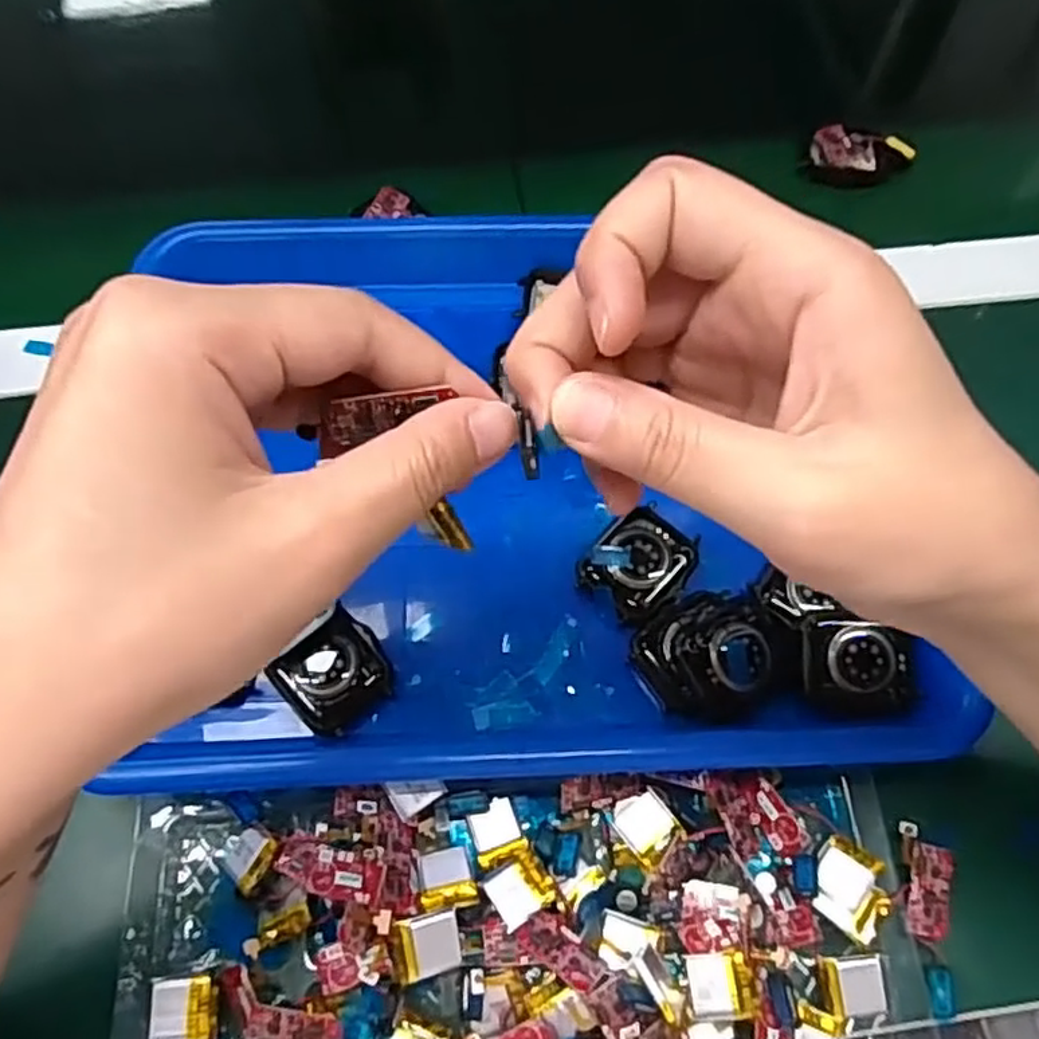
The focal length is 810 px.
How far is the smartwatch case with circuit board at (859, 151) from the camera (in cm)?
44.4
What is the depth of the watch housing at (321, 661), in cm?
30.0
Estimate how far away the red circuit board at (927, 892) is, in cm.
28.3
